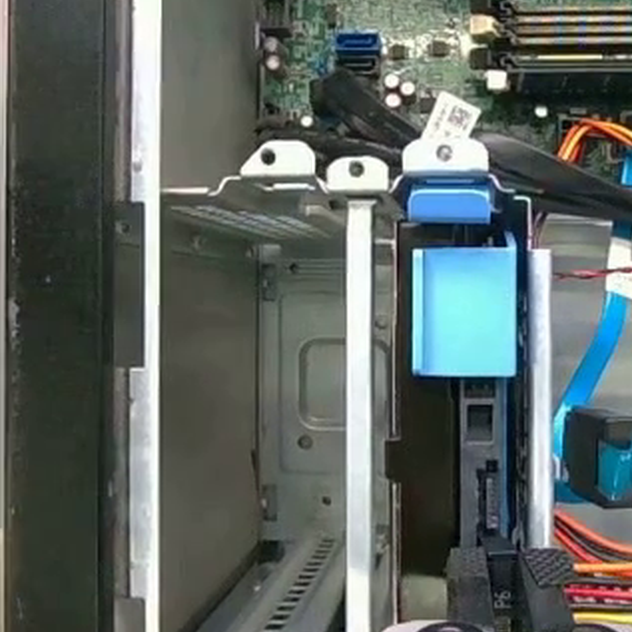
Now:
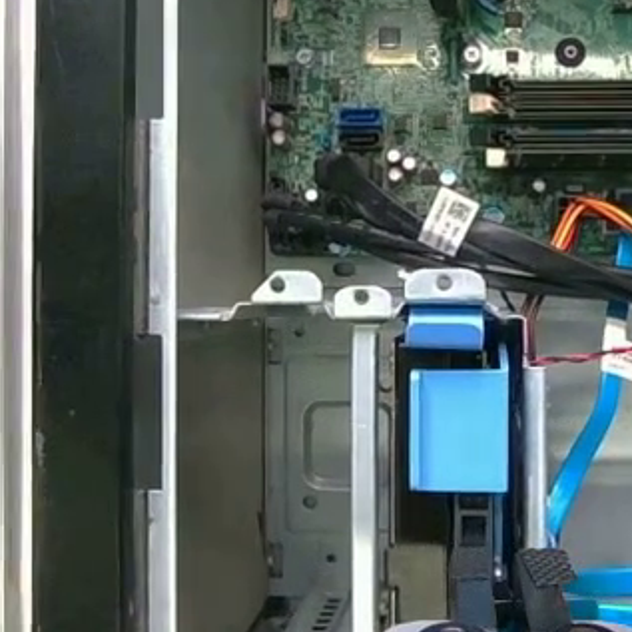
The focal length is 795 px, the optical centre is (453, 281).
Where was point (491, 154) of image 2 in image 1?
[492, 76]
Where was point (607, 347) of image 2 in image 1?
[612, 266]
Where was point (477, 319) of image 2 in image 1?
[482, 191]
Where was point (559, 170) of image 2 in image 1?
[561, 97]
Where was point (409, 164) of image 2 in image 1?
[408, 90]
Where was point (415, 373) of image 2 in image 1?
[417, 252]
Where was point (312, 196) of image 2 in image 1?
[307, 122]
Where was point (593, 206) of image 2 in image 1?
[598, 126]
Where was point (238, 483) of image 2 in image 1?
[230, 414]
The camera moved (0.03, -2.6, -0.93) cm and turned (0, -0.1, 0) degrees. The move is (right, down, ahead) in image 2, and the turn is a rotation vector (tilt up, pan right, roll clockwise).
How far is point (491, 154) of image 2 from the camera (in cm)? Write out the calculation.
In image 1: (492, 76)
Lens distortion: small
Without the rotation = (492, 76) rotated by (0, 0.1, 0) degrees = (493, 76)
Shift in y = 76 − 154 = -78 px
Pixels from centre = 76 − 281 = -205 px
Depth = (focal length × move down − pixels from centre × move ahead) / shift = (795 × (-2.6) − (-205) × (-0.93)) / (-78) = (-2067 − 190.65) / (-78) = -2257.65 / (-78) = 28.9 cm
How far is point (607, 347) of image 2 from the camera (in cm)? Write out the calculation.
In image 1: (612, 266)
Lens distortion: small
Without the rotation = (612, 266) rotated by (0, 0.1, 0) degrees = (613, 266)
Shift in y = 266 − 347 = -81 px
Pixels from centre = 266 − 281 = -15 px
Depth = (focal length × move down − pixels from centre × move ahead) / shift = (795 × (-2.6) − (-15) × (-0.93)) / (-81) = (-2067 − 13.95) / (-81) = -2080.95 / (-81) = 25.7 cm
